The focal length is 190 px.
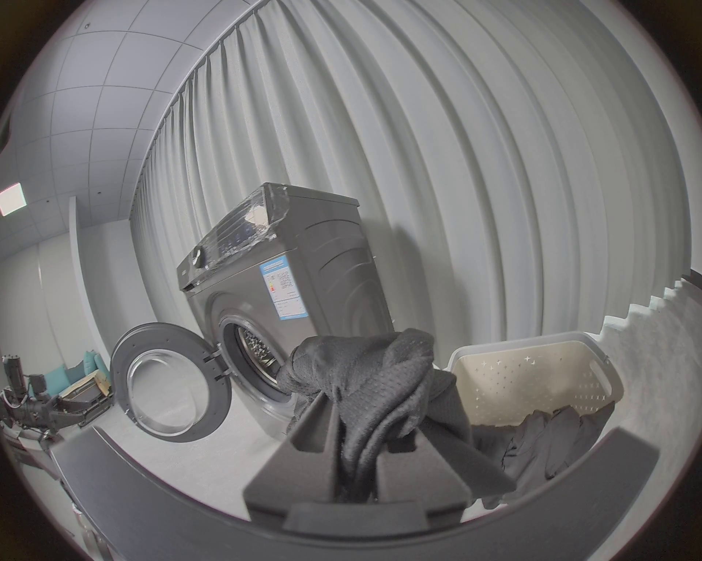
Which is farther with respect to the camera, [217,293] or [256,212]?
[217,293]

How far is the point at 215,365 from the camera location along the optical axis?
20.95 inches

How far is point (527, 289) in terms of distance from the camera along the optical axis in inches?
23.22

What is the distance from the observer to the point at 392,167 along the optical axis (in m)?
0.663

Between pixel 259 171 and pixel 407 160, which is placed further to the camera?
pixel 259 171

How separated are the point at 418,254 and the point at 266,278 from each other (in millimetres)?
581

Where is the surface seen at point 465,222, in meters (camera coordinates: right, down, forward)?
(0.435, -0.222, 0.647)

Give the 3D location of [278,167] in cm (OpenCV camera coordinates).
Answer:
(-39.0, -60.2, 88.1)

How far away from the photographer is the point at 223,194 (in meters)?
1.017

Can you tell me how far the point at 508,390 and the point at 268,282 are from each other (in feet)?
2.288

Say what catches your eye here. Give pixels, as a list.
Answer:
- basket (527, 371)
- garment (366, 371)

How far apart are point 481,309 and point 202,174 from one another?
6.236 feet

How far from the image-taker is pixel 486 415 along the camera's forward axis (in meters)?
0.455

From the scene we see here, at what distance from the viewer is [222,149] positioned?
955mm

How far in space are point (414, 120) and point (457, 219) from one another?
450 mm

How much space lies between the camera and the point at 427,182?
27.13 inches

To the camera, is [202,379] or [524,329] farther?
[524,329]

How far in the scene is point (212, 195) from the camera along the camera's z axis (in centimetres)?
106.5
